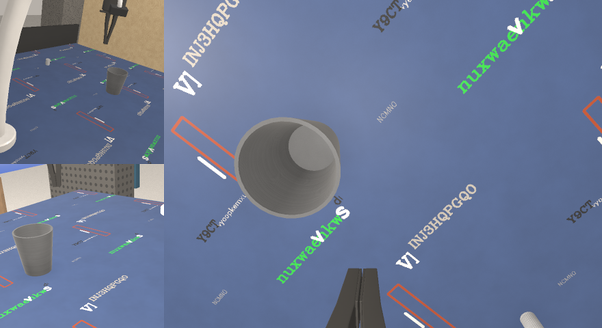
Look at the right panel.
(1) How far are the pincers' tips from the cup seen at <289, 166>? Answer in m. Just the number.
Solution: 0.177
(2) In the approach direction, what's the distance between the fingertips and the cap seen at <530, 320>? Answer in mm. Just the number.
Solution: 164
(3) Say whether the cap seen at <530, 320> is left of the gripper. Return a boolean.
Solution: False
